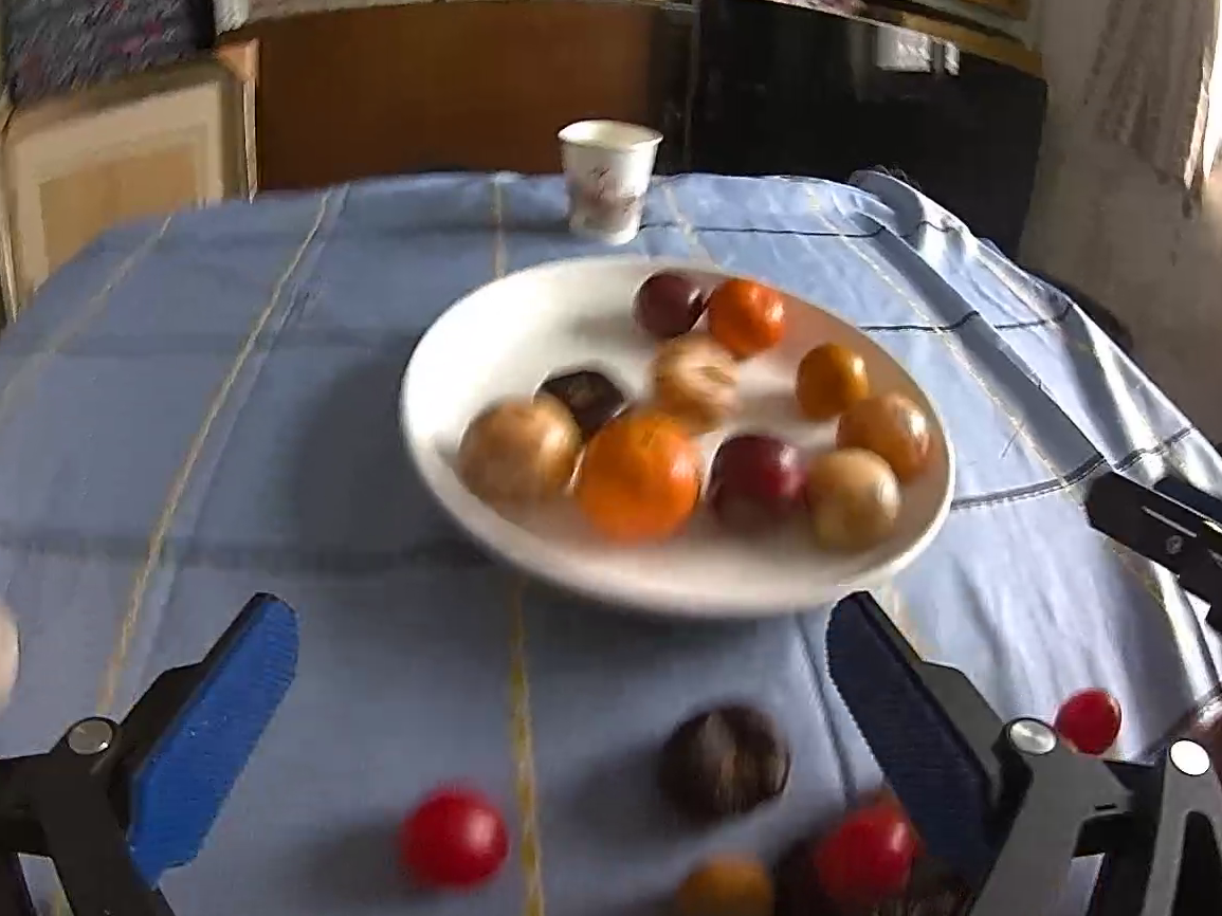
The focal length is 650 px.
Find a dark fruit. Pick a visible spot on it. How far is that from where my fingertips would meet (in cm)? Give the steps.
Where the fingertips would meet: pixel (560, 590), depth ≈ 13.1 cm
Dark fruit: pixel (755, 489), depth ≈ 24.3 cm
Ahead = object depth - fingertip depth = 24.3 - 13.1 = 11.2 cm
Right of the fingertips ≈ 7.5 cm
Down from the fingertips ≈ -0.8 cm
Straight-line distance = sqrt(ahead^2 + right^2 + down^2) = sqrt(11.2^2 + 7.5^2 + (-0.8)^2) = 13.5 cm
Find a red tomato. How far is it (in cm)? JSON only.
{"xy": [455, 842], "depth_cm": 14.5}
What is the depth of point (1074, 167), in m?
1.16
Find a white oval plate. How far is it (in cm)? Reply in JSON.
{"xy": [537, 322], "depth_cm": 36.2}
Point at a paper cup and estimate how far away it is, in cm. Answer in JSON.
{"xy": [608, 160], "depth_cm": 44.9}
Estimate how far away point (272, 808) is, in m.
0.17
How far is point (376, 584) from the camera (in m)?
0.24
